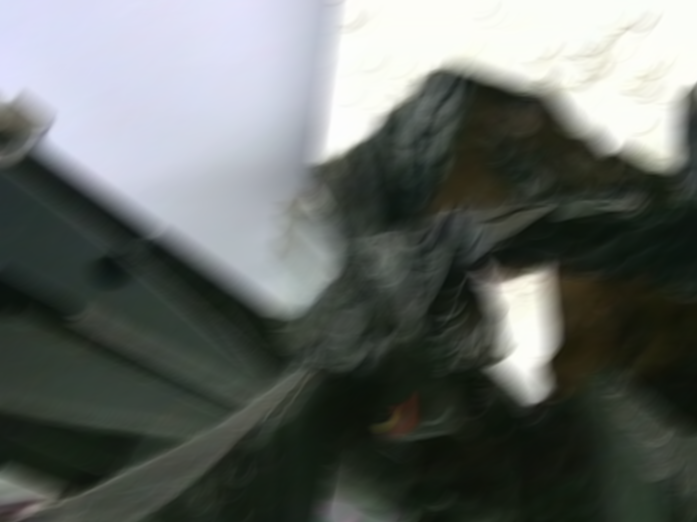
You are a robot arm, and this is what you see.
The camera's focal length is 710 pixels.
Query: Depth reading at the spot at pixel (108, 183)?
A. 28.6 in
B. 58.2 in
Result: A.
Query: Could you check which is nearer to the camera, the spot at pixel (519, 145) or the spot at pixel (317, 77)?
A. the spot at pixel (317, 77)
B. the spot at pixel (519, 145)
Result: B.
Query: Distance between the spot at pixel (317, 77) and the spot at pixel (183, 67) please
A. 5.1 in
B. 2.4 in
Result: A.
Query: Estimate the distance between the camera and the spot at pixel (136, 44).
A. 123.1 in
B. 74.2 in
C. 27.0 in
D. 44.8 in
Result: C.
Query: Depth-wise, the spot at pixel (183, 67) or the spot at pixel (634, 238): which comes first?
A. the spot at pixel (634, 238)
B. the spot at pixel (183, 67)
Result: A.
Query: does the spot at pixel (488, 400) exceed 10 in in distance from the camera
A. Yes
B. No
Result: B.
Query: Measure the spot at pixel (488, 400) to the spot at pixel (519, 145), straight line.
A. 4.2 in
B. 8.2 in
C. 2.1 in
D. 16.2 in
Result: C.
